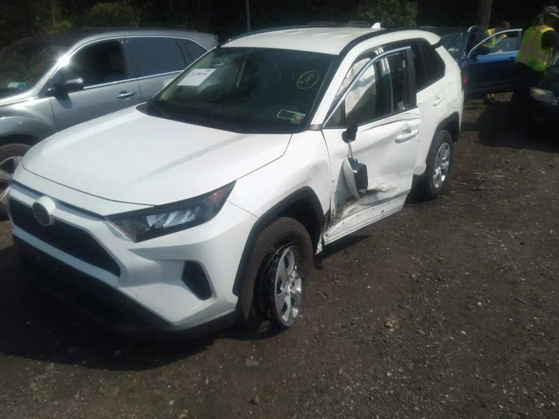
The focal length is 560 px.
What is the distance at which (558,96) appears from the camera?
7946mm

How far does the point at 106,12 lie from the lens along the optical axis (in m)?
15.5

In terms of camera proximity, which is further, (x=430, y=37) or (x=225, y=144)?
(x=430, y=37)

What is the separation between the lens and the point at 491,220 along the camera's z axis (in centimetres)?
573

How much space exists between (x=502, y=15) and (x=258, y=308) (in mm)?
21098

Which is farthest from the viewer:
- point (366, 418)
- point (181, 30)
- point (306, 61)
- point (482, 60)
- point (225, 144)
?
point (482, 60)

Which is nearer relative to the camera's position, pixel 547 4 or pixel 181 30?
pixel 181 30

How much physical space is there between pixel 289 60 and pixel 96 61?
2.75 metres

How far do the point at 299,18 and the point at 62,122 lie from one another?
12007 millimetres

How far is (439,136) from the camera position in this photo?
19.0ft

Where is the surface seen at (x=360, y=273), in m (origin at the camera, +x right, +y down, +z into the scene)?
(0.67, 0.54, 4.64)

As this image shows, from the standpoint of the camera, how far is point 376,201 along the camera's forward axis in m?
4.51

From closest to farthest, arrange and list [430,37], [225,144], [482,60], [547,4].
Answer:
[225,144], [430,37], [482,60], [547,4]

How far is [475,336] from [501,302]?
0.57m

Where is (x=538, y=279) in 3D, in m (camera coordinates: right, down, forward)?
(2.13, 0.58, 4.59)

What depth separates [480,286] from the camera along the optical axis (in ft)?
14.6

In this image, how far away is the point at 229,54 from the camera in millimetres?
4774

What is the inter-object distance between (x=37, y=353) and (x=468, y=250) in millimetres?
3657

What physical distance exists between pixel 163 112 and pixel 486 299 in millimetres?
2889

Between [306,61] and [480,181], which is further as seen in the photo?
[480,181]

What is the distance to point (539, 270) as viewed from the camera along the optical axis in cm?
473

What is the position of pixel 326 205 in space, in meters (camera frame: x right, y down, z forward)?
(0.33, -0.02, 3.95)

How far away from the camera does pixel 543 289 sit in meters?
4.44
